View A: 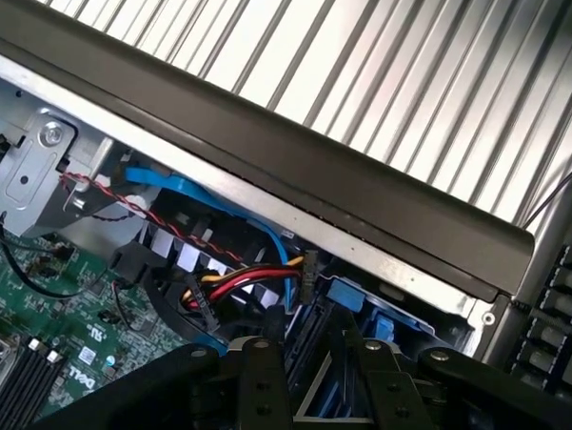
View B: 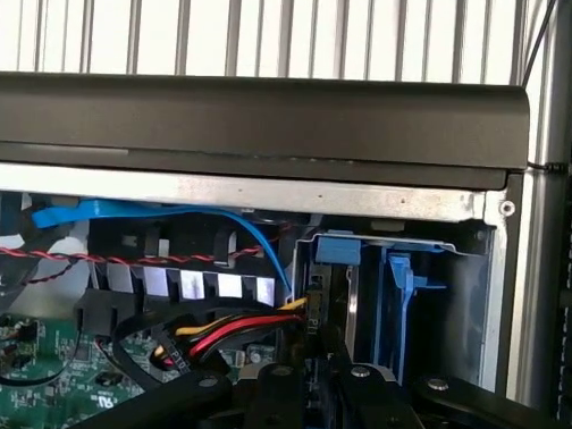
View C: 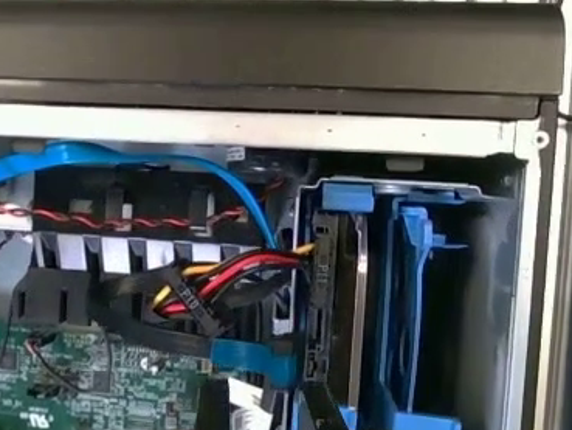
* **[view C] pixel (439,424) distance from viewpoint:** 20 centimeters.
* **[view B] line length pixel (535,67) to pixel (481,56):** 4 centimeters.
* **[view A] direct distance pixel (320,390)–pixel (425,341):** 6 centimeters.
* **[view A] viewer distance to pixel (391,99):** 36 centimeters.
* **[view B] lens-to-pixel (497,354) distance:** 15 centimeters.
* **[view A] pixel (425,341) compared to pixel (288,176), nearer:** Pixel (288,176).
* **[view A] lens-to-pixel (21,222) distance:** 26 centimeters.
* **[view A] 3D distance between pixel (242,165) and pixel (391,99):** 24 centimeters.
